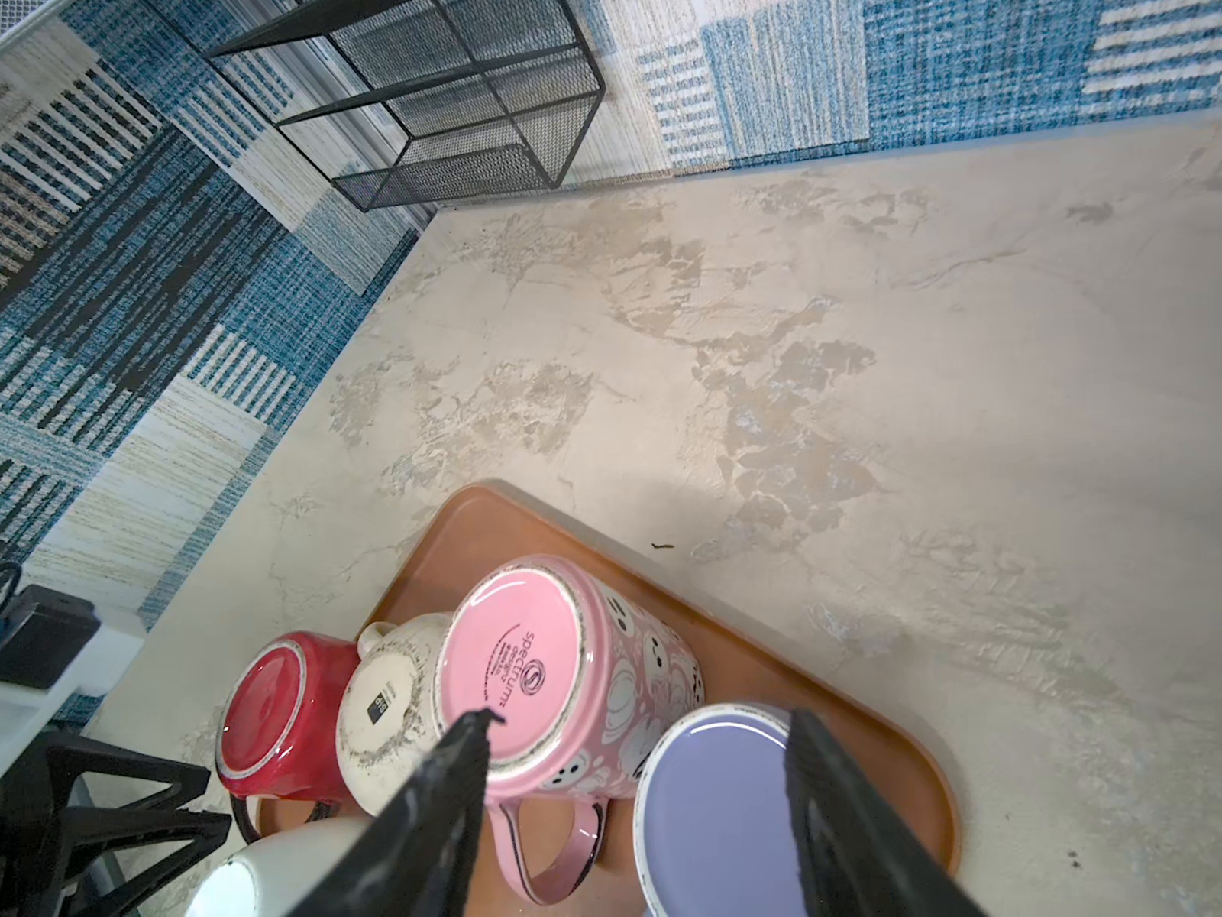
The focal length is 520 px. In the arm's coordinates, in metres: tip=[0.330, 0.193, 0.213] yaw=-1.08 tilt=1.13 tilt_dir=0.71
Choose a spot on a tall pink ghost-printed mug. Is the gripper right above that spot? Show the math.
Tall pink ghost-printed mug: at (556, 654)
Where the gripper would land: (765, 787)
Offset right in the picture: about -0.068 m
Offset up in the picture: about 0.042 m
Picture right, in the arm's axes = (cos(yaw), sin(yaw)) = (cos(-1.08), sin(-1.08)) = (0.471, -0.882)
Picture up, in the arm's axes = (-sin(yaw), cos(yaw)) = (0.882, 0.471)
Move = offset right * picture right + offset up * picture up = -0.068 * (0.471, -0.882) + 0.042 * (0.882, 0.471) = (0.005, 0.080) m
Target = tip + move = (0.330, 0.193) + (0.005, 0.080) = (0.335, 0.273) m
Length of the move = sqrt(0.005^2 + 0.080^2) = 0.080 m
Lined up (within 0.02 m)? 0.080 >= 0.02, so no
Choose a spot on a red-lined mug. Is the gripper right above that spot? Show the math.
Red-lined mug: at (276, 740)
Where the gripper would land: (765, 787)
Offset right in the picture: about -0.252 m
Offset up in the picture: about 0.028 m
Picture right, in the arm's axes = (cos(yaw), sin(yaw)) = (cos(-1.08), sin(-1.08)) = (0.471, -0.882)
Picture up, in the arm's axes = (-sin(yaw), cos(yaw)) = (0.882, 0.471)
Move = offset right * picture right + offset up * picture up = -0.252 * (0.471, -0.882) + 0.028 * (0.882, 0.471) = (-0.094, 0.235) m
Target = tip + move = (0.330, 0.193) + (-0.094, 0.235) = (0.236, 0.428) m
Length of the move = sqrt((-0.094)^2 + 0.235^2) = 0.253 m
Lined up (within 0.02 m)? 0.253 >= 0.02, so no
